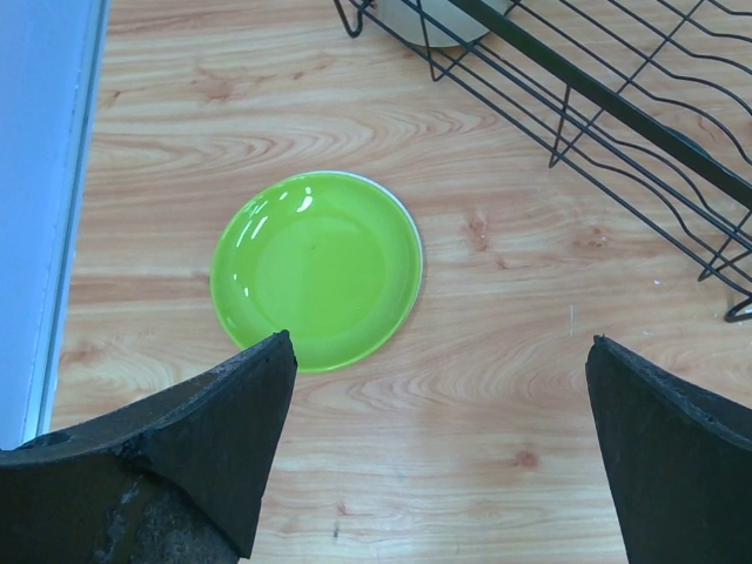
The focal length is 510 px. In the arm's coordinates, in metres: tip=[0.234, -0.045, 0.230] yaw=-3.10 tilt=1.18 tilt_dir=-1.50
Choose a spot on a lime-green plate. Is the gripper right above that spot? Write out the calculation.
Lime-green plate: pixel (316, 264)
Going straight down, the gripper lands at: (459, 399)
Gap right in the picture ≈ -0.108 m
Gap up in the picture ≈ 0.099 m
Picture right, in the arm's axes = (cos(yaw), sin(yaw)) = (cos(-3.10), sin(-3.10)) = (-0.999, -0.042)
Picture up, in the arm's axes = (-sin(yaw), cos(yaw)) = (0.042, -0.999)
Move = gap right × picture right + gap up × picture up = -0.108 × (-0.999, -0.042) + 0.099 × (0.042, -0.999) = (0.112, -0.094) m
Goal = tip + move = (0.234, -0.045) + (0.112, -0.094) = (0.346, -0.139) m
Distance to move = √(0.112² + (-0.094)²) = 0.146 m
Lined up (within 0.02 m)? 0.146 ≥ 0.02, so no
